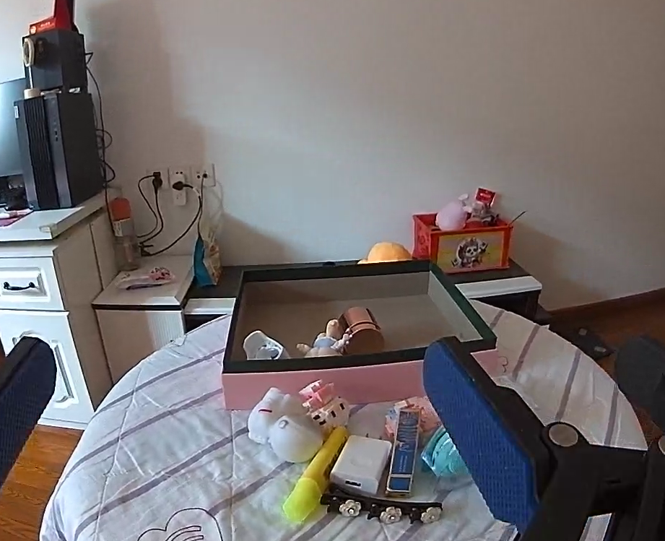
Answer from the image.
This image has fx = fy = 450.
Operator: Estimate how far the spot at 127,420 lies from the spot at 21,488 in the physical scene.
Robot: 1.05 m
Operator: distance camera the spot at 127,420
Robot: 0.39 m
Operator: What's the camera's distance to the spot at 21,488?
Robot: 0.98 m
Operator: Camera-to-spot at 588,335 range?
Robot: 1.79 m
Operator: Is it the spot at 89,24 or the spot at 58,313 that's farther from the camera?
Robot: the spot at 89,24
Operator: Next, the distance between the spot at 287,252 and the spot at 346,205.
Robot: 0.28 m
Operator: Looking at this photo, what's the depth of the spot at 346,205?
Robot: 1.63 m
